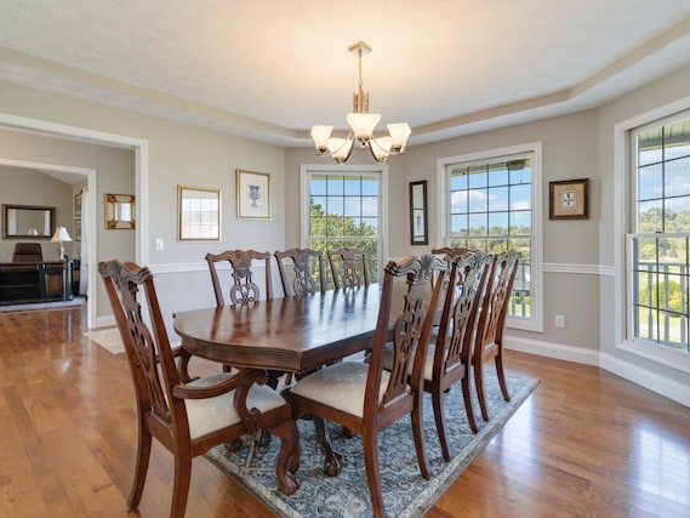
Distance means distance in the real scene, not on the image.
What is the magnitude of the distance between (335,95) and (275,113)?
0.76 m

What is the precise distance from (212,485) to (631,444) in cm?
224

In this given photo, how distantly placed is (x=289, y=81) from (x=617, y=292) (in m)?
3.32

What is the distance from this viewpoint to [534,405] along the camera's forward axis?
271 centimetres

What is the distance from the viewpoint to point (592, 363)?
11.9 feet

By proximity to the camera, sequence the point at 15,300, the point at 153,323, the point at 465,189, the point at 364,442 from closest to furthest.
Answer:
the point at 153,323 → the point at 364,442 → the point at 465,189 → the point at 15,300

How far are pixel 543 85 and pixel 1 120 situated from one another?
4.33m

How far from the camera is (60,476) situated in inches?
72.4

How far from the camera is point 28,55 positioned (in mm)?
2629

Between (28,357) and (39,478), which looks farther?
(28,357)

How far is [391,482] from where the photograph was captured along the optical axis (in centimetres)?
182

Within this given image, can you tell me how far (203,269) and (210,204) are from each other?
73cm

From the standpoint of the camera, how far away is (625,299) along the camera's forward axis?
336cm

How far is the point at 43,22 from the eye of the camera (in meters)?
2.23

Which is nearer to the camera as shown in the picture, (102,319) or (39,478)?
(39,478)

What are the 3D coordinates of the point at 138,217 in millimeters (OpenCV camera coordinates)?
(-2033, -407, 3730)

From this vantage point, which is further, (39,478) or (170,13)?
(170,13)

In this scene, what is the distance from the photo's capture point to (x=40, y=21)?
2.22m

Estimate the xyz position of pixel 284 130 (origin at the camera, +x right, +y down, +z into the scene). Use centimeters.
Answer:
(-70, -148, 440)

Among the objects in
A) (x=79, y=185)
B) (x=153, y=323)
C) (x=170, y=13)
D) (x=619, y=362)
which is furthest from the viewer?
(x=79, y=185)

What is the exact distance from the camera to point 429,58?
9.09ft

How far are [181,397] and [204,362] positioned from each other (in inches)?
101

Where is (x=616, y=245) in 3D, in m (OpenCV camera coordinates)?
(2.34, -0.12, 3.40)
